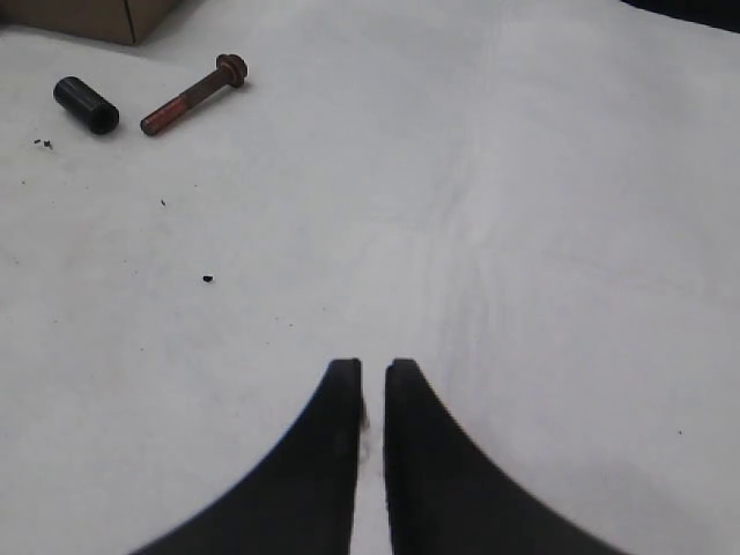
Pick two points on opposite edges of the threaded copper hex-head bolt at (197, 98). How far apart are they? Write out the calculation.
Real size ≈ 6.9 cm
Edges: (153, 136), (242, 60)
Size in the image = √((242 − 153)² + (136 − 60)²) = 117 px
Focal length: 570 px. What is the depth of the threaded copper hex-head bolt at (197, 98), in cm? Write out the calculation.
Depth = focal length × real size / size in the image = 570 × 6.9 / 117 = 33.6 cm
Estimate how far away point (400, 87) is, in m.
0.376
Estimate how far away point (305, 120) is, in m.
0.340
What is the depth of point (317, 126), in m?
0.338
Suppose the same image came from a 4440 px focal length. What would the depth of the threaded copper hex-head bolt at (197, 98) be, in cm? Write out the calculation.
Depth = focal length × real size / size in the image = 4440 × 6.9 / 117 = 261.8 cm
